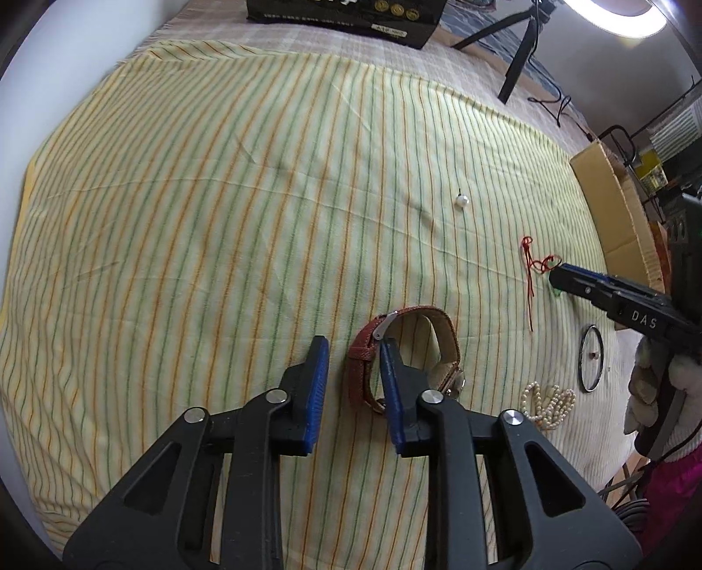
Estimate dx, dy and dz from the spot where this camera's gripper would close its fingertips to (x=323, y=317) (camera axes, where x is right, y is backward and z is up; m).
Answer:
(-0.014, -0.002, 0.015)

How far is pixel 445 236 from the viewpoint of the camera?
166mm

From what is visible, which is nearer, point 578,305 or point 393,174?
point 393,174

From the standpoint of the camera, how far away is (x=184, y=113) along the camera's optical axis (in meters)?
0.137

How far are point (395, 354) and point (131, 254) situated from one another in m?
0.144

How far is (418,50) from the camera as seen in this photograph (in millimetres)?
252

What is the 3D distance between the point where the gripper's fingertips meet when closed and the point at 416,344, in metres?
0.038

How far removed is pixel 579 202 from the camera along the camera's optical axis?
249 mm

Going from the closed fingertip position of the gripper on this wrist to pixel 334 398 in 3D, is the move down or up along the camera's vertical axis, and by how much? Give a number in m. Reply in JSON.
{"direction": "down", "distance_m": 0.025}

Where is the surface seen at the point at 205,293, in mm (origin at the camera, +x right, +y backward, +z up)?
(-72, -119, -8)

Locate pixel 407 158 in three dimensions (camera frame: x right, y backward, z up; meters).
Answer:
(0.039, -0.175, 0.084)

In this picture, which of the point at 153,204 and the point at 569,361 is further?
the point at 569,361

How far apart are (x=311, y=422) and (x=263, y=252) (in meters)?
0.088

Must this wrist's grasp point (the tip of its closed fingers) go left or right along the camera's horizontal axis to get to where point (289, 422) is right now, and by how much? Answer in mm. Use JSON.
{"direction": "left", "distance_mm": 18}

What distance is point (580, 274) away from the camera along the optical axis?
6.22 inches

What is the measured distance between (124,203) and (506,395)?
273mm

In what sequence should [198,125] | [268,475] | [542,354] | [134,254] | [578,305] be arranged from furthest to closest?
[578,305] → [542,354] → [198,125] → [134,254] → [268,475]

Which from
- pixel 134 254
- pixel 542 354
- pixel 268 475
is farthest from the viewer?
pixel 542 354

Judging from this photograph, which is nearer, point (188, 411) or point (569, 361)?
point (188, 411)

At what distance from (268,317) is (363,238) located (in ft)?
0.218

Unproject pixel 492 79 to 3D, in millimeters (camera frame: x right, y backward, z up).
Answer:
(216, -289, 303)

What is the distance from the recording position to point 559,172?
0.821 ft

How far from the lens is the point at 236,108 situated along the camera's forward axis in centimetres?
14.8

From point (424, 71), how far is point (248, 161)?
23.1 cm

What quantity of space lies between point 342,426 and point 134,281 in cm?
13.2

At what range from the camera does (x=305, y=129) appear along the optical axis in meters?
0.158

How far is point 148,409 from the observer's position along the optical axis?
0.310 ft
